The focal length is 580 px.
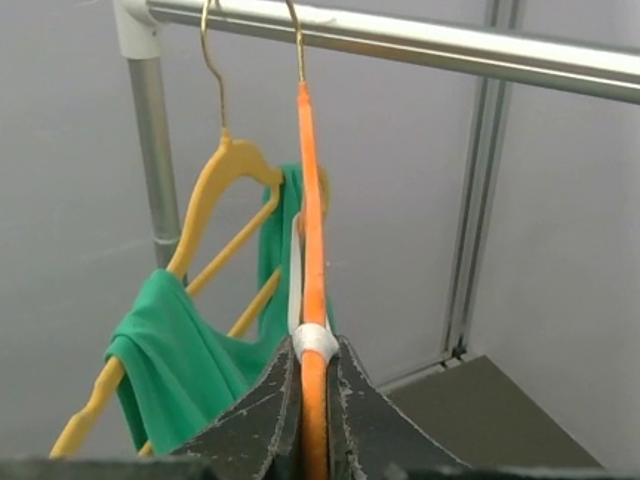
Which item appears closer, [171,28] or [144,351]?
[144,351]

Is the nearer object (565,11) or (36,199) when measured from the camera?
(36,199)

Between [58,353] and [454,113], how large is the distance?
0.535 metres

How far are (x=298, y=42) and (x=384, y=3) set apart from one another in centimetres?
35.8

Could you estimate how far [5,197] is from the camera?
0.542 meters

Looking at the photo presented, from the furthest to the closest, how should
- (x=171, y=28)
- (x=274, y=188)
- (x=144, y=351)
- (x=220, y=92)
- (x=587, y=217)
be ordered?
(x=587, y=217)
(x=220, y=92)
(x=171, y=28)
(x=274, y=188)
(x=144, y=351)

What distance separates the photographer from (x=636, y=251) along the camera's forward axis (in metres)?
0.587

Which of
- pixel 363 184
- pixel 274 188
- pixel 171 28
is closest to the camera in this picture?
pixel 274 188

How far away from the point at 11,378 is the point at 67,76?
13.17 inches

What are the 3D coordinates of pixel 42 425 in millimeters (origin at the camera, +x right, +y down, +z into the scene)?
(-325, 218, 671)

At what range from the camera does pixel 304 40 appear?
0.940 ft

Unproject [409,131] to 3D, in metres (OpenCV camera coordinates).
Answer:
(0.107, -0.129, 0.695)

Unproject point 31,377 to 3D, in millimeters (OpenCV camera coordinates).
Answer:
(-318, 152, 637)

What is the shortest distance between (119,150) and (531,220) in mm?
485

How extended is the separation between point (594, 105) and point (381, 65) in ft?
0.743

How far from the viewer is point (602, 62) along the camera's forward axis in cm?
21.2

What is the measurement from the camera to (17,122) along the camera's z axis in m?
0.517

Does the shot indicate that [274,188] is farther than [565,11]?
No

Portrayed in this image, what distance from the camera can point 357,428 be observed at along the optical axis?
8.6 centimetres

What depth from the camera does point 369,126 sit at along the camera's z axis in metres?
0.671

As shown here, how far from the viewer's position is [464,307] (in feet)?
2.838

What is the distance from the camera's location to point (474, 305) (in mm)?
867

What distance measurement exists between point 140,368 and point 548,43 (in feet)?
0.723
